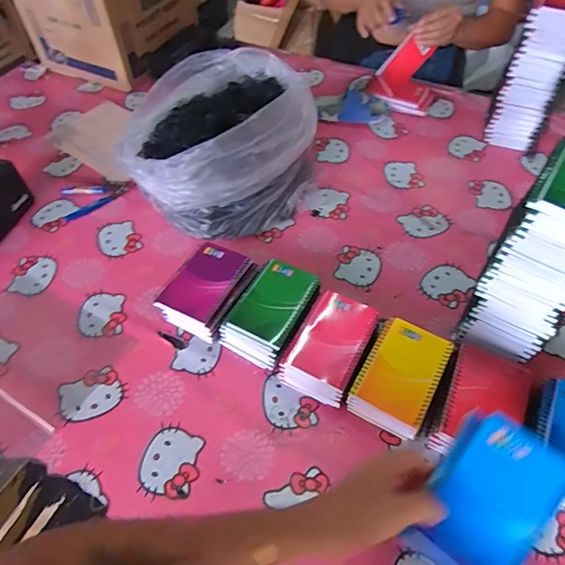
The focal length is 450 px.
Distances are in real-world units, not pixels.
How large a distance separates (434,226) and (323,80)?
578 millimetres

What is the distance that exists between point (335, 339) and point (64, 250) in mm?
507

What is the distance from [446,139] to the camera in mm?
960

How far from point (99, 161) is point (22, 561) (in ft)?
2.56

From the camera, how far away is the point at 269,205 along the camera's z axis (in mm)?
788

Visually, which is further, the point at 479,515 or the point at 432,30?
the point at 432,30

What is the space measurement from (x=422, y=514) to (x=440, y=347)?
252 millimetres

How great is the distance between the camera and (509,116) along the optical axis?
35.03 inches

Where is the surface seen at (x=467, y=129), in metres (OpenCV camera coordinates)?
(0.407, -0.337, 0.986)

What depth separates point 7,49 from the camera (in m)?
2.26

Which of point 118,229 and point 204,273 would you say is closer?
point 204,273

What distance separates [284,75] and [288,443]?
658 millimetres

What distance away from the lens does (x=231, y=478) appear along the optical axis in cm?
54.3

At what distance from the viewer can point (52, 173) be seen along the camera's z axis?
0.94m

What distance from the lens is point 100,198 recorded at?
86.6 cm

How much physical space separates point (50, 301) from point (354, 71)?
36.88 inches

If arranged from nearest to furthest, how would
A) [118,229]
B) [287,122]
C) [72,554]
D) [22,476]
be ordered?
[72,554]
[22,476]
[287,122]
[118,229]

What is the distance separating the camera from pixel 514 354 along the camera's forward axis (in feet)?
1.96

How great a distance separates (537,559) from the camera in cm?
48.8

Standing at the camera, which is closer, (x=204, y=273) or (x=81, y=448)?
(x=81, y=448)

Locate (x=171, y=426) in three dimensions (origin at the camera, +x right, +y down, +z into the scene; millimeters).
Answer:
(-145, 189, 585)

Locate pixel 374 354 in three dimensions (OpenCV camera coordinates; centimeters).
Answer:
(12.1, 9.4, 58.6)

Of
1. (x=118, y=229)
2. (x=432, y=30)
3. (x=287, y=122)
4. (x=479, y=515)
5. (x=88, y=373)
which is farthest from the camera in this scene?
(x=432, y=30)
